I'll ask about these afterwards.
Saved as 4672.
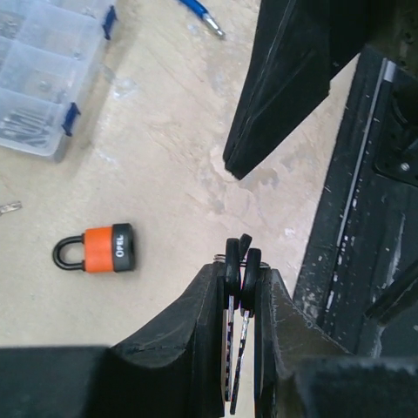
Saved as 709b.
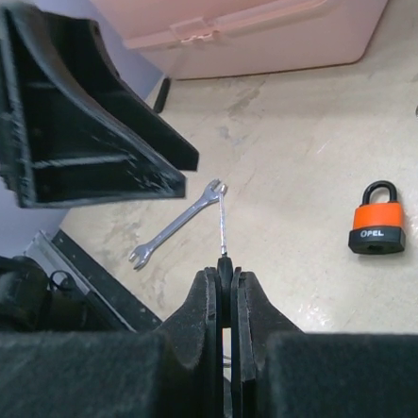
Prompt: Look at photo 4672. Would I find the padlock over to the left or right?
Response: left

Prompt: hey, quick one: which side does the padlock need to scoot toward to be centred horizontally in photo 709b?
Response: left

